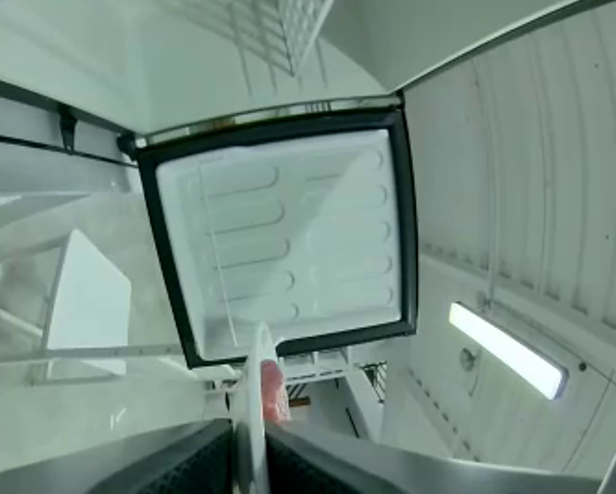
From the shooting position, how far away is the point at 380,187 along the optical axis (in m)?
0.491

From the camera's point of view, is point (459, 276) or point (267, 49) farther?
point (459, 276)

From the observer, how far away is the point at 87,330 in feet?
2.077

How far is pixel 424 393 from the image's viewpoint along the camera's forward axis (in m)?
3.431

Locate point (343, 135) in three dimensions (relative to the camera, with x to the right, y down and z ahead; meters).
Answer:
(0.060, -0.179, 0.452)

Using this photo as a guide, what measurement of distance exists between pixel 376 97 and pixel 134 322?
77.05 inches

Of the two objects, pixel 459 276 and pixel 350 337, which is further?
pixel 459 276

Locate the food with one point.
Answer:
(272,387)

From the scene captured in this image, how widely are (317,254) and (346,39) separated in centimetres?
36.1

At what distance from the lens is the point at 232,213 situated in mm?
448

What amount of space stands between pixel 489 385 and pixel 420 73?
2890mm

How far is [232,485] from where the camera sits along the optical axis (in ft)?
0.281

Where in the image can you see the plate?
(261,443)

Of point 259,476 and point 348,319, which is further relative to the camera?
point 348,319

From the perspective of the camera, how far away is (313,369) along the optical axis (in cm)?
347.4

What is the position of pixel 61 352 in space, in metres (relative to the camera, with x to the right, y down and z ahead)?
(-0.562, 0.237, 0.462)

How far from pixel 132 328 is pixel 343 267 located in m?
1.763

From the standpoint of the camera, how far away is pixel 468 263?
260.8cm

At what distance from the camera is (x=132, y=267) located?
5.964 ft
